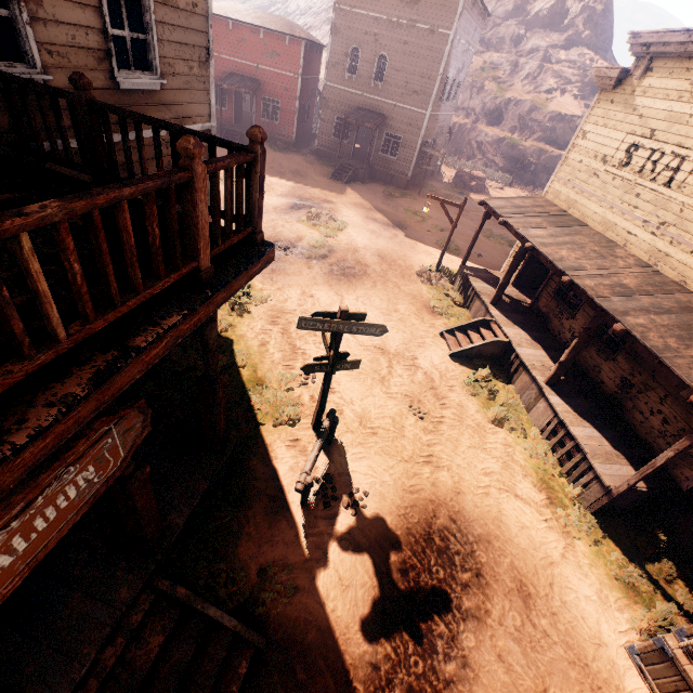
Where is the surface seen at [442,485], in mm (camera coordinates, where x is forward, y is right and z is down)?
(7648, 2115, 3071)

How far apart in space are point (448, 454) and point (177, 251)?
7.57m

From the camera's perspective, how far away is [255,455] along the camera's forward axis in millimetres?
7254

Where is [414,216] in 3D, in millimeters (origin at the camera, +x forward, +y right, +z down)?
(22094, 4315, -8320)

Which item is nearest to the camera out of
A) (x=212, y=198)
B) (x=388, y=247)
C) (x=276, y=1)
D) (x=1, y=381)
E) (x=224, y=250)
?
(x=1, y=381)

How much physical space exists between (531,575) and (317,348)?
717cm

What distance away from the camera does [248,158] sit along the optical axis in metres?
3.16

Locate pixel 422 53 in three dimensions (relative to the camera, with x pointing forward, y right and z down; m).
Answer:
(21.44, 4.72, -18.12)

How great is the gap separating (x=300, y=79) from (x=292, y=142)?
13.4ft

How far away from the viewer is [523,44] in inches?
1865

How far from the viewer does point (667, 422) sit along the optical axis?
813cm

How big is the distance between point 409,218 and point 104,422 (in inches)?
856

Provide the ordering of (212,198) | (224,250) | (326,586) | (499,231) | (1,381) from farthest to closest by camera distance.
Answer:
(499,231) → (326,586) → (224,250) → (212,198) → (1,381)

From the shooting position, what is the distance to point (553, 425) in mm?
9008

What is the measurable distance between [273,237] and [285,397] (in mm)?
9326

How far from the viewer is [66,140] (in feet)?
12.6

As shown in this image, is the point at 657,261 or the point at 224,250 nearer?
the point at 224,250

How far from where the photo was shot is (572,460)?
833 cm

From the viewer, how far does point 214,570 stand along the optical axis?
559 centimetres

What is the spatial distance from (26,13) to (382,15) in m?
25.0

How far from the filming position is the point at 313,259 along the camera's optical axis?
48.0 ft

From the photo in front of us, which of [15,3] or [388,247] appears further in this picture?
[388,247]
